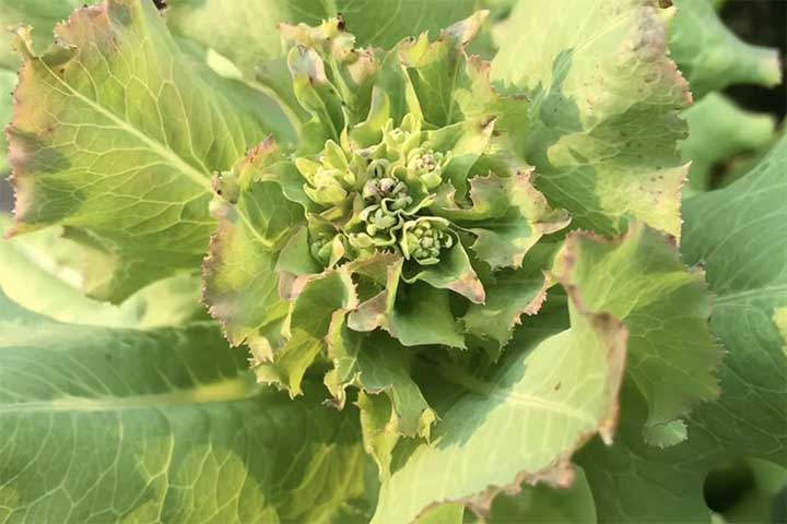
[request] Work out how far the green flower bud at [425, 240] is from the camera's viewpoint. Reply in plain English.
[reply] Somewhere near 48.8 cm.
[request] What is the direct line distance between the central rosette at [377, 198] and the green flower bud at [425, 240]? Reply in plain English.
[reply] Straight line: 2.1 cm.
[request] Find the depth of the ruffled leaf at [649, 319]. Reply in plain English.
[reply] About 47.2 cm.
